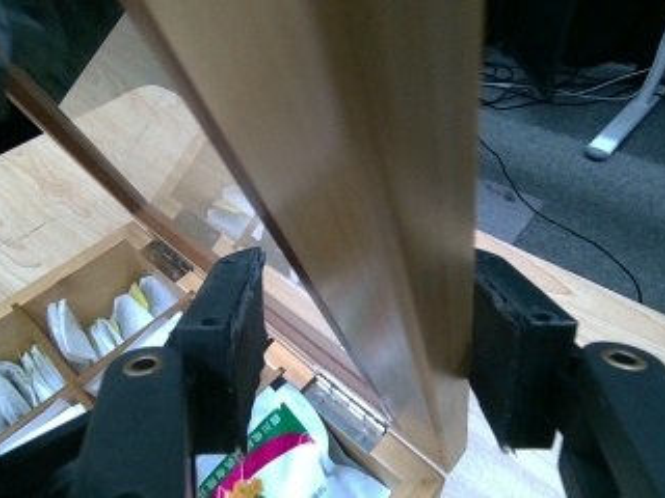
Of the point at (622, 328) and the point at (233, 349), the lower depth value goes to the point at (233, 349).
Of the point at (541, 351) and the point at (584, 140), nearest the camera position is the point at (541, 351).
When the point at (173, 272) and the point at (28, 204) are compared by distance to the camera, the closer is the point at (173, 272).
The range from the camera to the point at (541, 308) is 7.6 centimeters.
